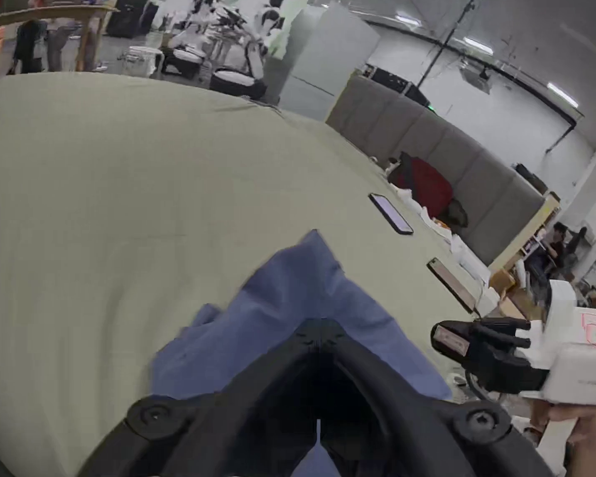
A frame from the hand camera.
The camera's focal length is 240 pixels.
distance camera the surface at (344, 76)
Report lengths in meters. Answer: 2.785 m.
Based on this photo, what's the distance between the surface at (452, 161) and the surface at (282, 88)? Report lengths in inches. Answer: I get 106.8 in.
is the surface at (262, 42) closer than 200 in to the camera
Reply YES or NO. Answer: YES
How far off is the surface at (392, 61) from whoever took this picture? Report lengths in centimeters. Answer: 532.5 cm, roughly.
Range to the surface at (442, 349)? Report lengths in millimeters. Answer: 189 mm from the camera.
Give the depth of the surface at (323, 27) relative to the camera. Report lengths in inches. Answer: About 84.6 in from the camera.
